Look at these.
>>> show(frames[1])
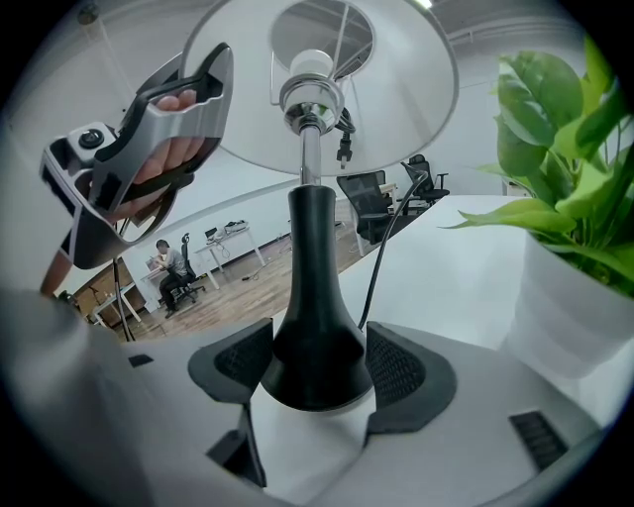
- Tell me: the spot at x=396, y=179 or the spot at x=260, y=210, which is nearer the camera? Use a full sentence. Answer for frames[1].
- The spot at x=396, y=179 and the spot at x=260, y=210 differ in depth, and the closer of them is the spot at x=396, y=179.
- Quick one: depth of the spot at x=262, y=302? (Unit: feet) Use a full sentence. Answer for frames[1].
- The range from the camera to the spot at x=262, y=302 is 5 feet.
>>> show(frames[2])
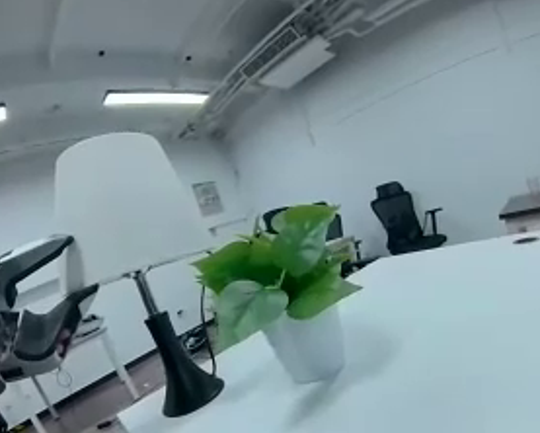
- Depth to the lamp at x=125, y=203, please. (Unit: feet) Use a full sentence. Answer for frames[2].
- Relative to the camera, the lamp at x=125, y=203 sits at a depth of 1 foot.
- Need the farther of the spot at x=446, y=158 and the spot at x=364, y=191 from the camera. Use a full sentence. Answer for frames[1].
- Between the spot at x=446, y=158 and the spot at x=364, y=191, the greater distance from the camera belongs to the spot at x=446, y=158.
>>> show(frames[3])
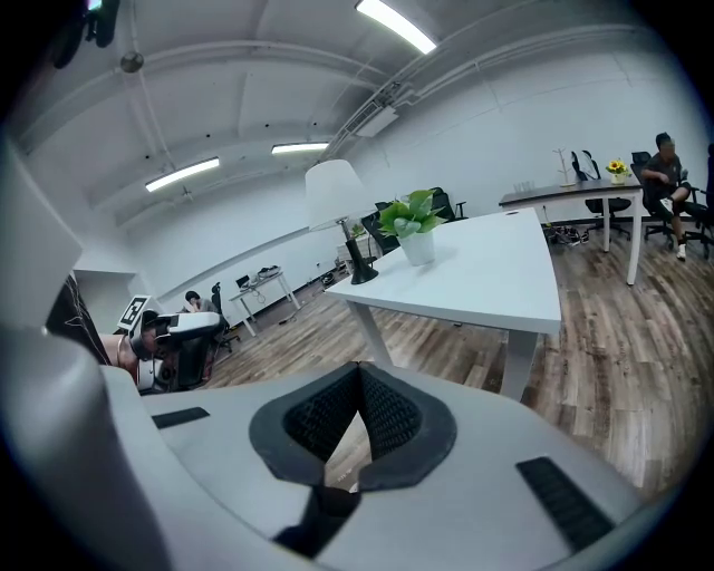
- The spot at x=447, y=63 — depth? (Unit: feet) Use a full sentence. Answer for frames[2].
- The spot at x=447, y=63 has a depth from the camera of 9 feet.
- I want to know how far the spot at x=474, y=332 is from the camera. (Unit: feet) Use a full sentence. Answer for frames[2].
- In camera coordinates, the spot at x=474, y=332 has a depth of 1 foot.
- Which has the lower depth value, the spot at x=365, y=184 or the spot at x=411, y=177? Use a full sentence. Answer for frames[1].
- The nearer to the camera, of the spot at x=365, y=184 and the spot at x=411, y=177, is the spot at x=365, y=184.
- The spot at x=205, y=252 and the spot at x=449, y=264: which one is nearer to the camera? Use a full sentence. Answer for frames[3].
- Looking at the spot at x=205, y=252 and the spot at x=449, y=264, the camera sits closer to the spot at x=449, y=264.
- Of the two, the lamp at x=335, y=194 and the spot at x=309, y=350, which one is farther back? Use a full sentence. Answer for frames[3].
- Comparing how far the lamp at x=335, y=194 and the spot at x=309, y=350 are from the camera, the farther is the spot at x=309, y=350.
